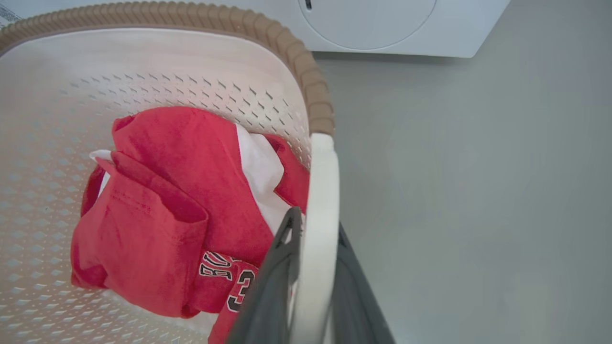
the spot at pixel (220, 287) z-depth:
158 millimetres
